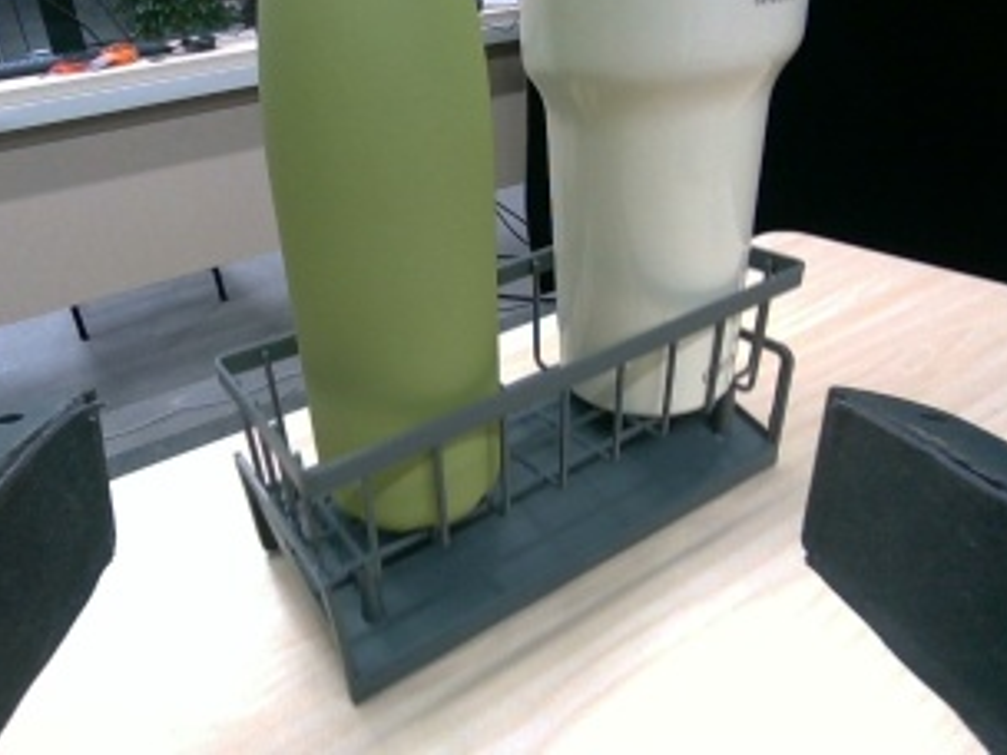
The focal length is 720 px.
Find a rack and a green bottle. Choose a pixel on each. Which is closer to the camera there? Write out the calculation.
Rack: pixel (607, 475), depth ≈ 32.0 cm
Green bottle: pixel (372, 67), depth ≈ 17.9 cm
Comparison: 17.9 < 32.0
Closer: green bottle
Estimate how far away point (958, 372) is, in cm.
39.9
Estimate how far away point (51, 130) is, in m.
1.284
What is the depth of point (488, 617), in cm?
27.4
